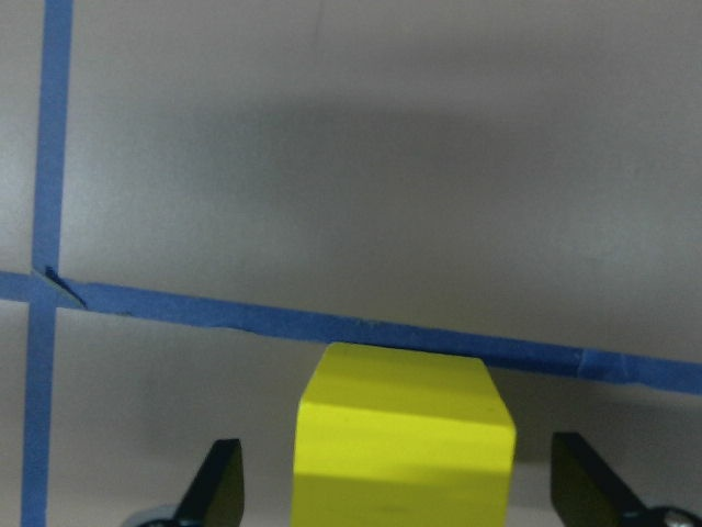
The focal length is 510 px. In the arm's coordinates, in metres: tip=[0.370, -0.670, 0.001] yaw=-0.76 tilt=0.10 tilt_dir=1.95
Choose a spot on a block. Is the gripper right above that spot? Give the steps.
Block: at (406, 434)
Going straight down, the gripper lands at: (393, 448)
Gap right in the picture ≈ 0.004 m
Gap up in the picture ≈ 0.022 m
Picture right, in the arm's axes = (cos(yaw), sin(yaw)) = (cos(-0.76), sin(-0.76)) = (0.725, -0.689)
Picture up, in the arm's axes = (-sin(yaw), cos(yaw)) = (0.689, 0.725)
Move = gap right × picture right + gap up × picture up = 0.004 × (0.725, -0.689) + 0.022 × (0.689, 0.725) = (0.018, 0.013) m
Target = tip + move = (0.370, -0.670) + (0.018, 0.013) = (0.388, -0.657) m
Length of the move = √(0.018² + 0.013²) = 0.022 m
Lined up (within 0.02 m)? 0.022 ≥ 0.02, so no
